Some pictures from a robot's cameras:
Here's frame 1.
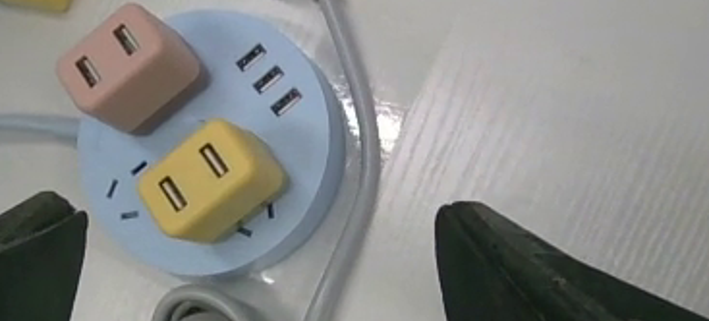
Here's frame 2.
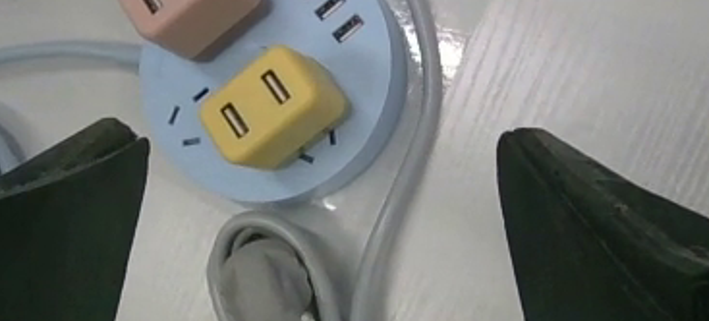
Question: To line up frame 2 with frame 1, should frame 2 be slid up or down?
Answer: down

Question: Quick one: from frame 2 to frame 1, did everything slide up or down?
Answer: down

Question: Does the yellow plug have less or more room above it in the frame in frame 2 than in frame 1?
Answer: less

